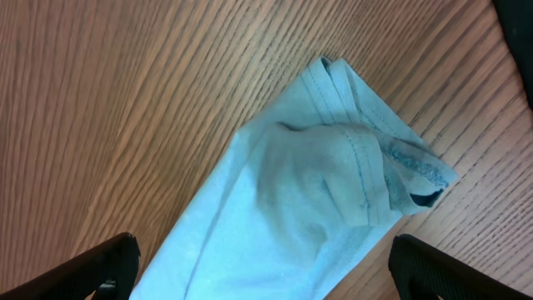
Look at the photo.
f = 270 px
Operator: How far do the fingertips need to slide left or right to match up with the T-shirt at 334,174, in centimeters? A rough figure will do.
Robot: Right: 4 centimeters
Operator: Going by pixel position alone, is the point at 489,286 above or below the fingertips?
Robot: Below
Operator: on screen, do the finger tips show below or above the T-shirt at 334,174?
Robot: Below
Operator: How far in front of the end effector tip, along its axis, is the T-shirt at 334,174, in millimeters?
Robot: About 66 millimeters
